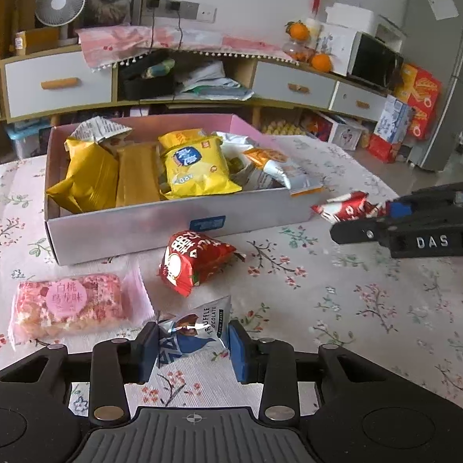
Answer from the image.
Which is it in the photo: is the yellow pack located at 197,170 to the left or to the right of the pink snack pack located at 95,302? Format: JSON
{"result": "right"}
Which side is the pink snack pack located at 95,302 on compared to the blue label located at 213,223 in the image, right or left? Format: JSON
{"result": "left"}
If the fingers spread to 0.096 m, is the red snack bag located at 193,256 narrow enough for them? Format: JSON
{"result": true}
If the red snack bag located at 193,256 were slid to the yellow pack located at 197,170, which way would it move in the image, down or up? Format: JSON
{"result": "up"}
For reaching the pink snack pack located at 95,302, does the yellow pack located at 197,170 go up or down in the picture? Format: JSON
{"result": "down"}
